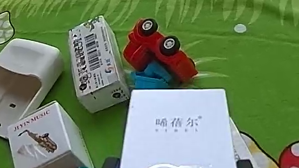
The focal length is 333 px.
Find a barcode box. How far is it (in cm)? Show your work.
Position in the image: (95, 68)
Endpoints: (71, 71), (120, 57)
Size in the image = √((120 − 71)² + (71 − 57)²) = 51 px
True size ≈ 3.8 cm
Depth = focal length × true size / size in the image = 333 × 3.8 / 51 = 24.8 cm
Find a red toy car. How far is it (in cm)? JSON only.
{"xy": [158, 52], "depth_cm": 22.6}
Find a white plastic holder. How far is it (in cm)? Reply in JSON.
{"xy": [15, 84], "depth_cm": 25.8}
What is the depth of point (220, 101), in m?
0.14
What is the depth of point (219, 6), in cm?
28.8
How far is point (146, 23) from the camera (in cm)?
23.8
